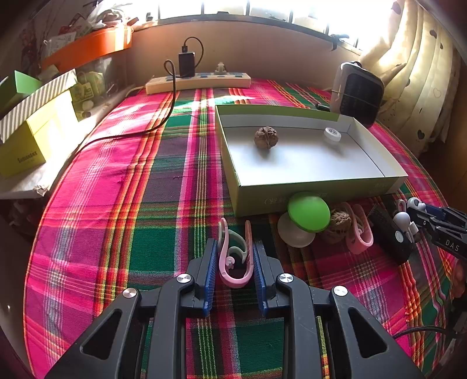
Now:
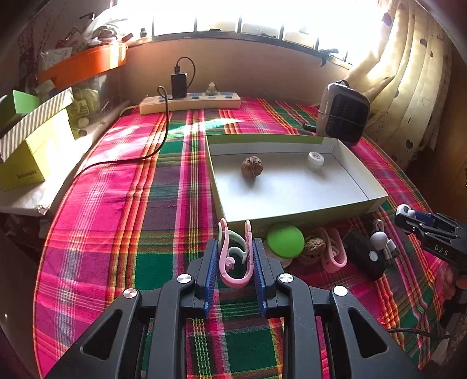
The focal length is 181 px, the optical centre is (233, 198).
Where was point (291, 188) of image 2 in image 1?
[308, 162]
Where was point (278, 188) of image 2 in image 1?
[294, 160]
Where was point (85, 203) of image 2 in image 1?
[83, 179]
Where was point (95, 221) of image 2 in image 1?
[91, 196]
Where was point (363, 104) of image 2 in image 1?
[377, 84]
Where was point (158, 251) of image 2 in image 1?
[159, 225]
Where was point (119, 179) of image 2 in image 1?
[121, 153]
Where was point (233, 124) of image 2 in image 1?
[243, 101]
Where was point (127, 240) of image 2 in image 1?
[125, 214]
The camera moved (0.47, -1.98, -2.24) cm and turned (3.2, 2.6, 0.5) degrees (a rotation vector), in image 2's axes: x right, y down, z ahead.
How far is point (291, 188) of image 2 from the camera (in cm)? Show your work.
Match in image 1: (308, 162)
Lens distortion: too large to triangulate
Depth by eye ≈ 22.6 cm
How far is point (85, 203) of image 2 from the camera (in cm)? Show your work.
Match in image 1: (83, 179)
Lens distortion: too large to triangulate
Depth by eye ≈ 17.8 cm
